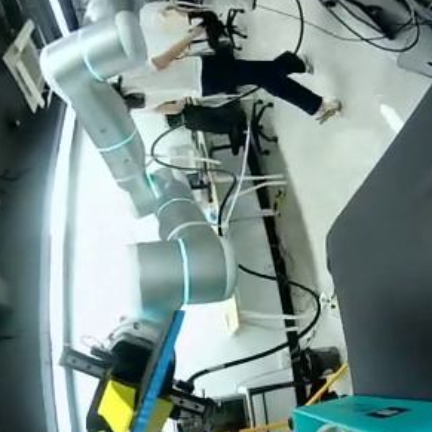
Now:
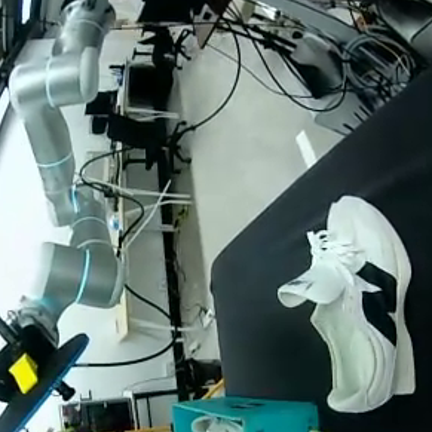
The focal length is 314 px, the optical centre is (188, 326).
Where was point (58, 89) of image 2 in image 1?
[99, 59]
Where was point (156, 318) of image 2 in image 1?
[268, 308]
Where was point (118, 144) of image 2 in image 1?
[198, 134]
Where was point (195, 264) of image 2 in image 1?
[301, 247]
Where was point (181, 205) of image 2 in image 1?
[277, 186]
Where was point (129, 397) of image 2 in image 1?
[244, 393]
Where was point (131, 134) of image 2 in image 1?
[209, 121]
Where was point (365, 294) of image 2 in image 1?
out of view
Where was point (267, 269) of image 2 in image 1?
[398, 233]
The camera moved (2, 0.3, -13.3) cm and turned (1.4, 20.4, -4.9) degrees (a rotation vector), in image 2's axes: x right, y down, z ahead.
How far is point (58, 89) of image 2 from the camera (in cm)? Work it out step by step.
Same point in image 1: (99, 59)
Lens distortion: too large to triangulate
Depth by eye ≈ 43.0 cm
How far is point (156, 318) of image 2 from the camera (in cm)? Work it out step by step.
Same point in image 1: (268, 308)
Lens distortion: small
Corrected for the turn = (268, 308) rotated by (-1.4, -20.4, 4.9) degrees = (155, 318)
Parallax in x = 155 − 156 = -1 px, too small to triangulate
Depth by eye ≈ 358.0 cm
